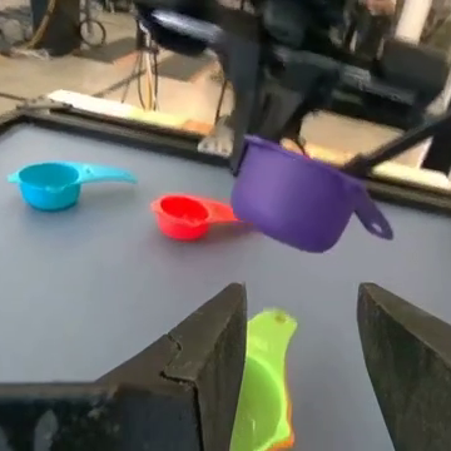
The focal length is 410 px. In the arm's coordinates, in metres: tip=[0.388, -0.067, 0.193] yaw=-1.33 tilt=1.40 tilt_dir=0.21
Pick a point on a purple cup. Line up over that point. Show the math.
Purple cup: at (297, 198)
Going straight down, the gripper lands: below the image
Error right in the image ≈ 0.007 m
Error up in the image ≈ 0.096 m
Image right, in the arm's axes = (cos(yaw), sin(yaw)) = (cos(-1.33), sin(-1.33)) = (0.238, -0.971)
Image up, in the arm's axes = (-sin(yaw), cos(yaw)) = (0.971, 0.238)
Move = error right × image right + error up × image up = 0.007 × (0.238, -0.971) + 0.096 × (0.971, 0.238) = (0.095, 0.016) m
Goal = tip + move = (0.388, -0.067) + (0.095, 0.016) = (0.483, -0.051) m
Distance to move = √(0.095² + 0.016²) = 0.096 m
Lined up already (within 0.02 m)? 0.096 ≥ 0.02, so no
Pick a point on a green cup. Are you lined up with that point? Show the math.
Green cup: at (261, 430)
Going straight down, the gripper lands: below the image
Error right in the image ≈ 0.020 m
Error up in the image ≈ 0.068 m
Image right, in the arm's axes = (cos(yaw), sin(yaw)) = (cos(-1.33), sin(-1.33)) = (0.238, -0.971)
Image up, in the arm's axes = (-sin(yaw), cos(yaw)) = (0.971, 0.238)
Move = error right × image right + error up × image up = 0.020 × (0.238, -0.971) + 0.068 × (0.971, 0.238) = (0.071, -0.003) m
Goal = tip + move = (0.388, -0.067) + (0.071, -0.003) = (0.459, -0.070) m
Distance to move = √(0.071² + (-0.003)²) = 0.071 m
Lined up (within 0.02 m)? 0.071 ≥ 0.02, so no
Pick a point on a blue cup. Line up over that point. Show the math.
Blue cup: at (50, 181)
Going straight down, the gripper lands: below the image
Error right in the image ≈ -0.230 m
Error up in the image ≈ 0.340 m
Image right, in the arm's axes = (cos(yaw), sin(yaw)) = (cos(-1.33), sin(-1.33)) = (0.238, -0.971)
Image up, in the arm's axes = (-sin(yaw), cos(yaw)) = (0.971, 0.238)
Move = error right × image right + error up × image up = -0.230 × (0.238, -0.971) + 0.340 × (0.971, 0.238) = (0.275, 0.304) m
Goal = tip + move = (0.388, -0.067) + (0.275, 0.304) = (0.663, 0.237) m
Distance to move = √(0.275² + 0.304²) = 0.410 m
Lined up already (within 0.02 m)? 0.410 ≥ 0.02, so no
